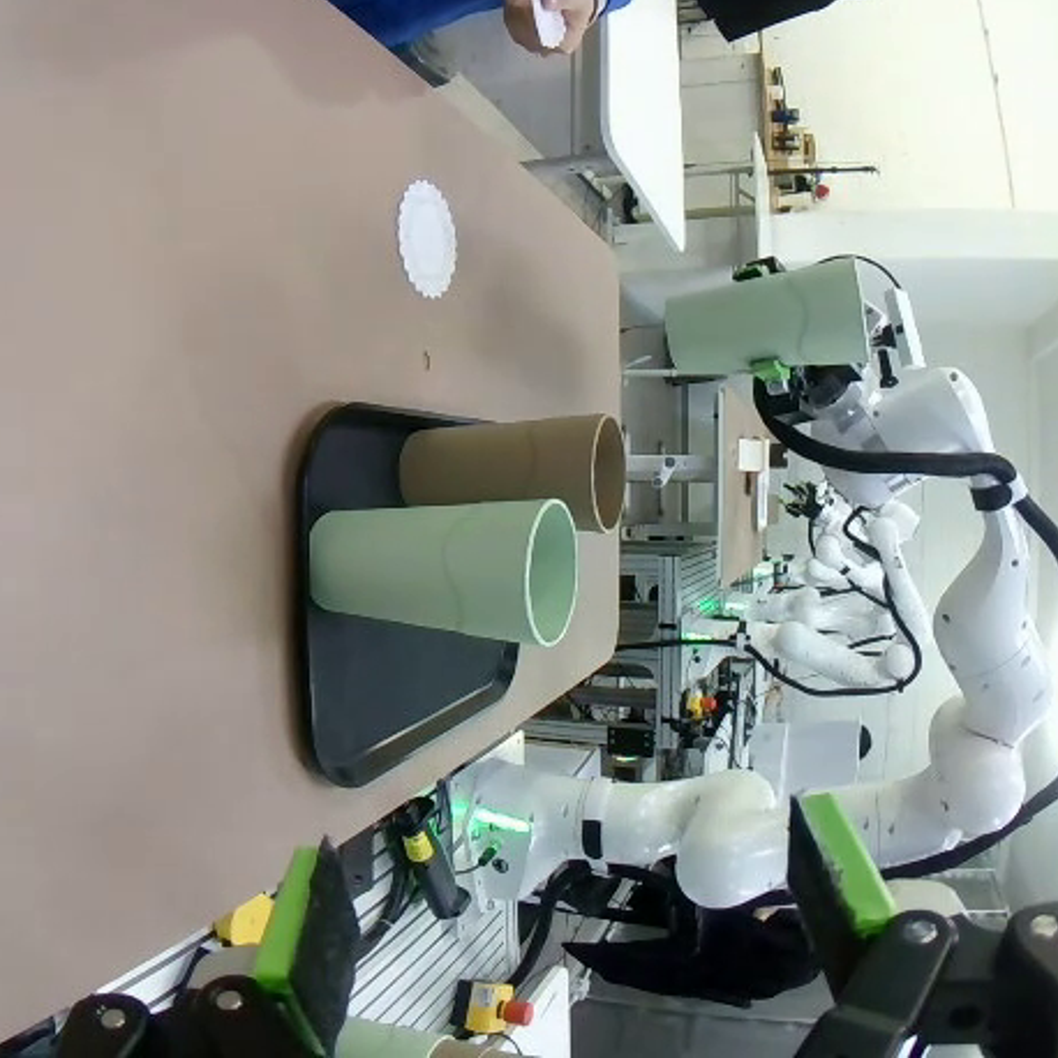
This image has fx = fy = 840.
<question>will need to grip the mint green cup @ column 488, row 571, how wide is it
Round it. Reply in plain English.</question>
<answer>Probably around 3 inches.</answer>
<question>How far does the mint green cup @ column 488, row 571 extend at its longest? Round it. Reply in plain English.</question>
<answer>Approximately 6 inches.</answer>
<question>What's the range from the camera to the mint green cup @ column 488, row 571? Round it. Reply in plain English.</question>
<answer>Looks like 17 inches.</answer>
<question>How far from the camera would you say the brown-tan cup @ column 546, row 458 is? Round it. Reply in plain English.</question>
<answer>It's roughly 22 inches from the lens.</answer>
